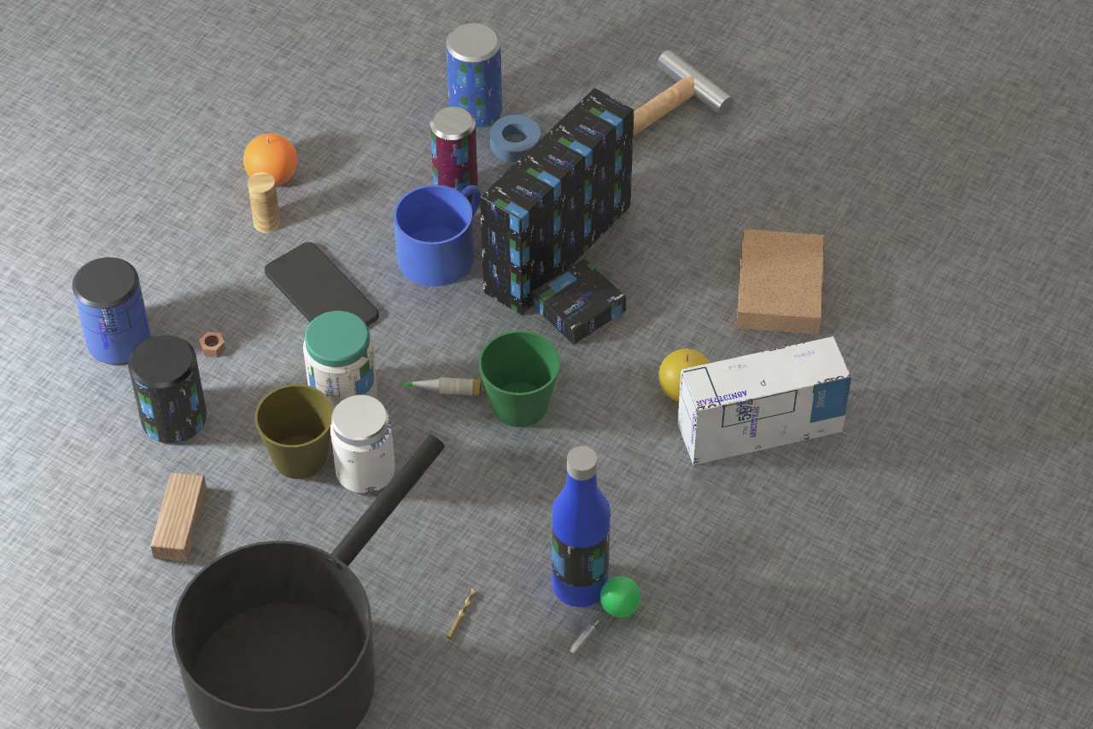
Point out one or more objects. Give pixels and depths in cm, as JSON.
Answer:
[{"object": "cup", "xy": [519, 376], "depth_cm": 275.3}, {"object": "cylinder", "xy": [264, 202], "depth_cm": 285.8}]

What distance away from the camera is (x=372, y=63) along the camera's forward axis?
307.2cm

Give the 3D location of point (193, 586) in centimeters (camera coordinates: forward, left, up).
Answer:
(247.1, 35.9, -22.6)

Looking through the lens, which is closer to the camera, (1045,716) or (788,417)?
(1045,716)

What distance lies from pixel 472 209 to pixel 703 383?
414 millimetres

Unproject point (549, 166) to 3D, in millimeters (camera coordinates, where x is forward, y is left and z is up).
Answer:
(2736, -3, 223)

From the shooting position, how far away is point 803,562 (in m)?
2.615

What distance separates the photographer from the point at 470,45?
292.0cm

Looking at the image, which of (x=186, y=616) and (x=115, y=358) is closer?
(x=186, y=616)

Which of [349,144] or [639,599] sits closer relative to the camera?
[639,599]

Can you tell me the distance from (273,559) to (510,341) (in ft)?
1.270

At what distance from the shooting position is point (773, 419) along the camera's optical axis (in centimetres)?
266.4

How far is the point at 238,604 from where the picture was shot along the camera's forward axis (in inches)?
100.74

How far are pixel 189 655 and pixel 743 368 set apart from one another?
66.7cm

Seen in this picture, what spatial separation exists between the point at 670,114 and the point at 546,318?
359 mm

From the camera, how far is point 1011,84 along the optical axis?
3.047m

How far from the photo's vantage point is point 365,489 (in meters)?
2.659

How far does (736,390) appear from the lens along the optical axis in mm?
2629
